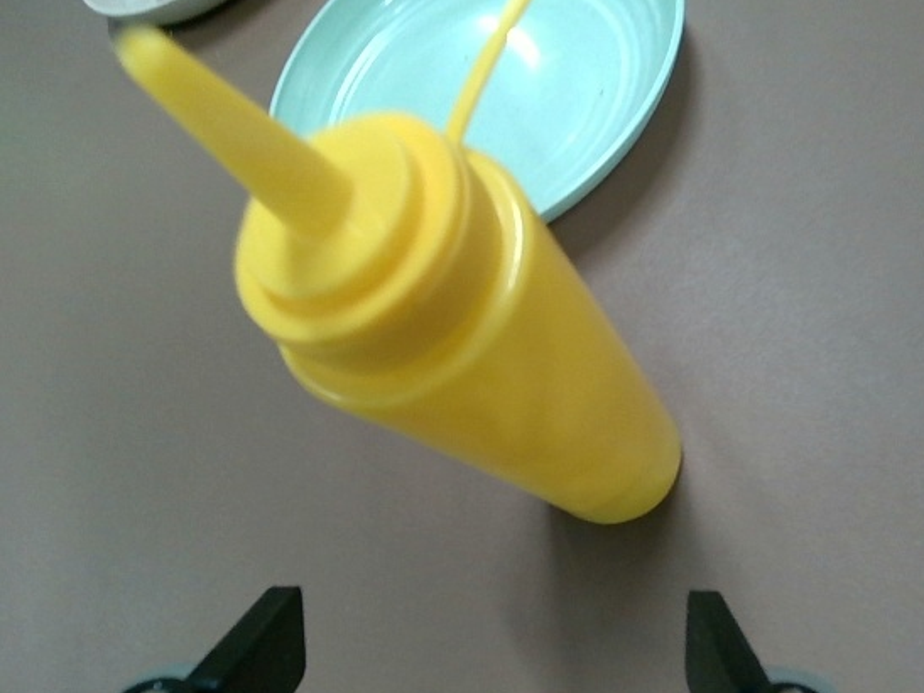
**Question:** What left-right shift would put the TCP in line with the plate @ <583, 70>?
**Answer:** Right by 2.9 cm

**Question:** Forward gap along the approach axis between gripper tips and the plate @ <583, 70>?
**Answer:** 14.0 cm

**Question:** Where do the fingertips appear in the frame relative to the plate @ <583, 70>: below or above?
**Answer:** Below

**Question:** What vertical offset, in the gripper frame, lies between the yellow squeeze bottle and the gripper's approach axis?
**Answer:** Up by 7.9 cm

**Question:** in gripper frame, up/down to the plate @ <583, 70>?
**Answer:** Up by 17.4 cm

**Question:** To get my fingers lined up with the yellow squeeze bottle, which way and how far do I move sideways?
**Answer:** Left by 0.7 cm

